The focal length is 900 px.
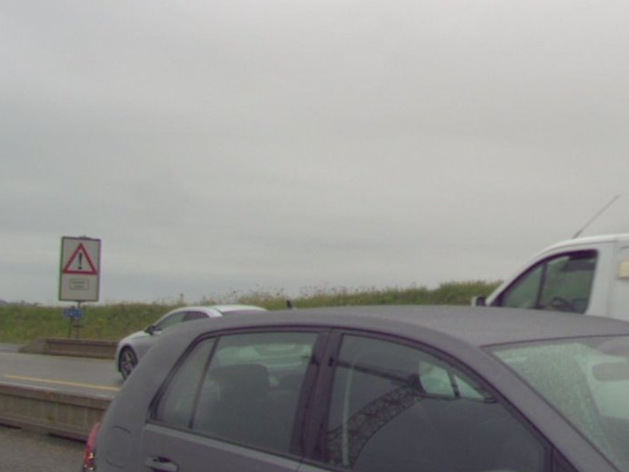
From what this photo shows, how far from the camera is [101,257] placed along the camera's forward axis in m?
33.3

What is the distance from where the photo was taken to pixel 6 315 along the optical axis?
172 ft

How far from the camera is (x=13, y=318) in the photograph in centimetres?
5153

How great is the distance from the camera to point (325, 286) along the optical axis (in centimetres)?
3711

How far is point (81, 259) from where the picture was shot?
101 ft

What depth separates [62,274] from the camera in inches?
1193

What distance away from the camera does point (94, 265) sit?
30.9 metres

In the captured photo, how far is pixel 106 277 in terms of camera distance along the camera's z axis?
30.7 metres

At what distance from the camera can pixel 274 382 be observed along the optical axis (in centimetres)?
455
